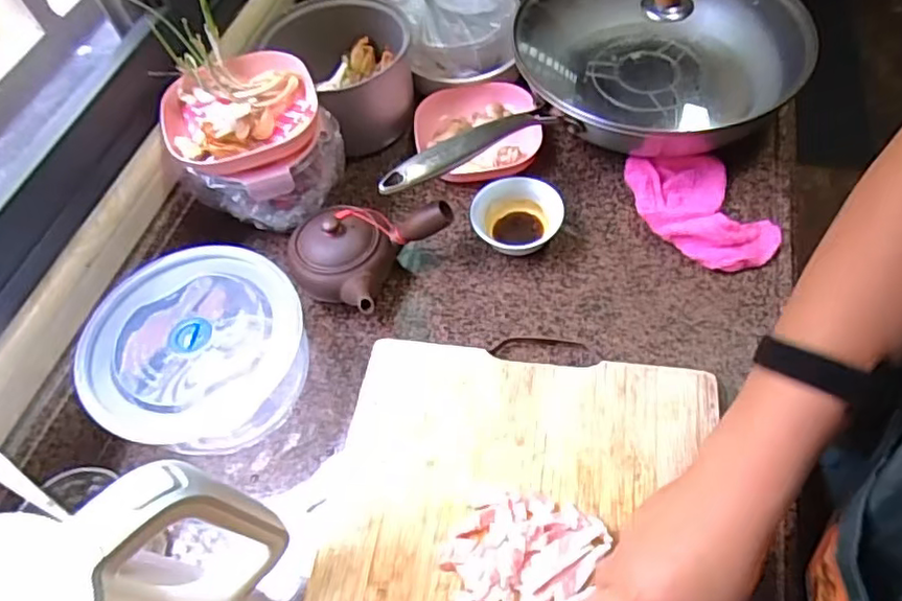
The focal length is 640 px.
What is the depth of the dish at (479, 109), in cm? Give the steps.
Edges: (412, 133), (543, 133)
Actual size ≈ 15.3 cm
Size in the image = 543 − 412 = 131 px
Distance from the camera = focal length × actual size / size in the image = 640 × 15.3 / 131 = 74.7 cm
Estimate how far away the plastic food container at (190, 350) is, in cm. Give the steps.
Edges: (73, 351), (308, 351)
Actual size ≈ 21.0 cm
Size in the image = 308 − 73 = 235 px
Distance from the camera = focal length × actual size / size in the image = 640 × 21.0 / 235 = 57.2 cm
